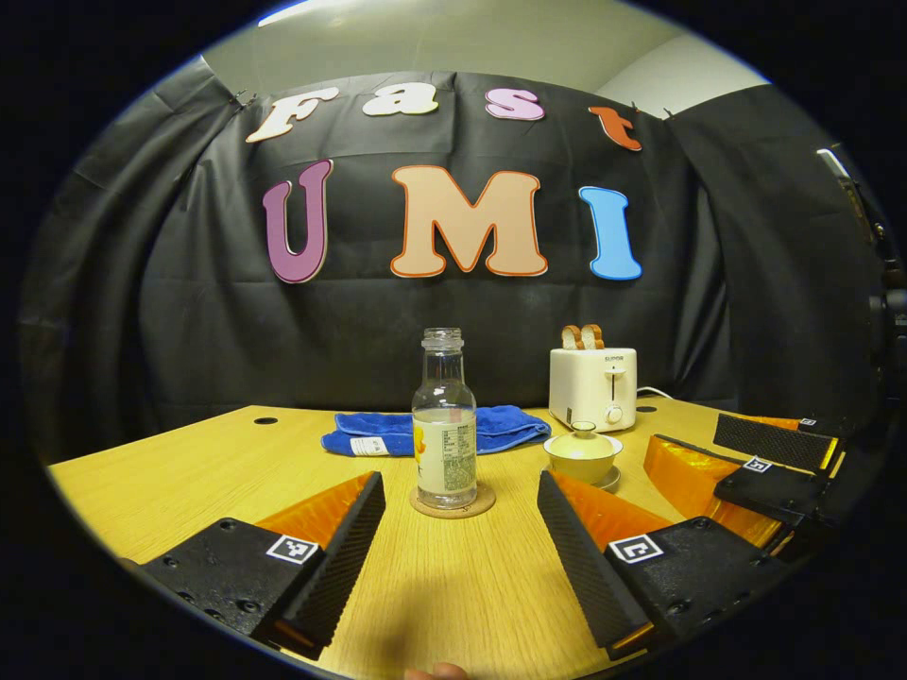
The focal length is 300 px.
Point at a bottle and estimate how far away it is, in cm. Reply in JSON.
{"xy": [443, 402], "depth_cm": 25.7}
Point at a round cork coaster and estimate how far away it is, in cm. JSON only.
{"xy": [485, 499], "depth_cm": 28.1}
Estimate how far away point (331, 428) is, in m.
0.531
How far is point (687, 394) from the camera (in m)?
0.645
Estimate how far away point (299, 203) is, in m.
0.641
